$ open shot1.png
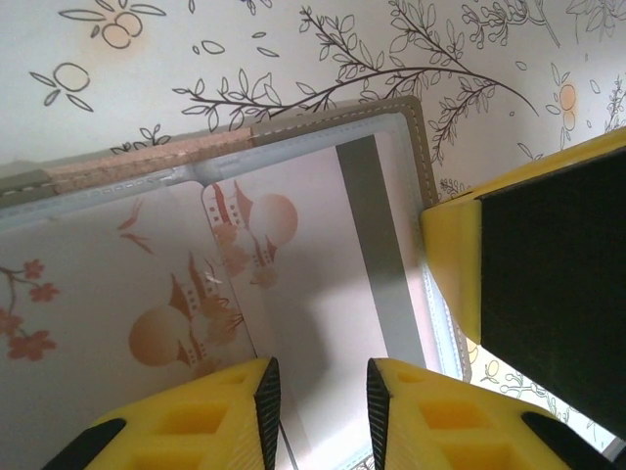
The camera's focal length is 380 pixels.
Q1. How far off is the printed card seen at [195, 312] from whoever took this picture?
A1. 3.4 inches

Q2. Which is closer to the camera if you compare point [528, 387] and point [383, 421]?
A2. point [383, 421]

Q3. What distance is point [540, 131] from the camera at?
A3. 6.2 inches

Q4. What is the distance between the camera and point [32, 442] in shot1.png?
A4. 3.0 inches

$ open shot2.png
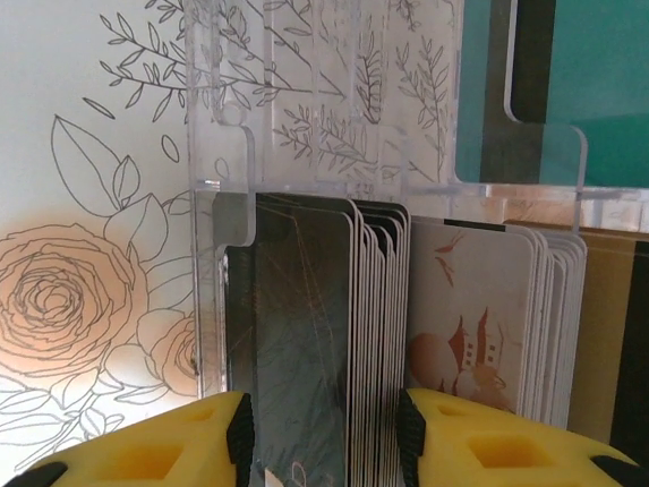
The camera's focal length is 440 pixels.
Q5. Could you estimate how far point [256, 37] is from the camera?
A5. 4.9 inches

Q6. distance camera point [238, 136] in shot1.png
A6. 3.7 inches

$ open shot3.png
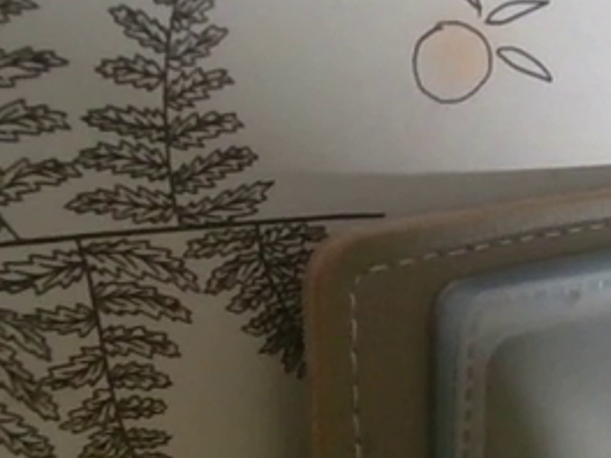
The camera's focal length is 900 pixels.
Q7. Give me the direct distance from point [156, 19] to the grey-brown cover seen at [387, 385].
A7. 1.5 inches

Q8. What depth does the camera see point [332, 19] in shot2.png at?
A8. 5.3 inches

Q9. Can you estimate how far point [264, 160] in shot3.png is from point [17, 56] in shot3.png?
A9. 0.9 inches

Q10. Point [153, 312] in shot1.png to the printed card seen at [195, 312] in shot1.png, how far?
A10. 0.4 inches

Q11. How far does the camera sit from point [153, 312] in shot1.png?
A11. 3.3 inches

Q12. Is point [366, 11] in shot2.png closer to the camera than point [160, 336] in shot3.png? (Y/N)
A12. N

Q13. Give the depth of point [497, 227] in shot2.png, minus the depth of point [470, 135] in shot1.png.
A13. -2.3 inches

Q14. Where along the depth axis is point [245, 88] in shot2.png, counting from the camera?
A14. 4.9 inches

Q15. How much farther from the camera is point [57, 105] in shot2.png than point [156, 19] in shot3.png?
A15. 1.0 inches

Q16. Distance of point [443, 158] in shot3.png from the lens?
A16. 3.5 inches

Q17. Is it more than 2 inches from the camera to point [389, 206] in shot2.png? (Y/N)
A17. Y

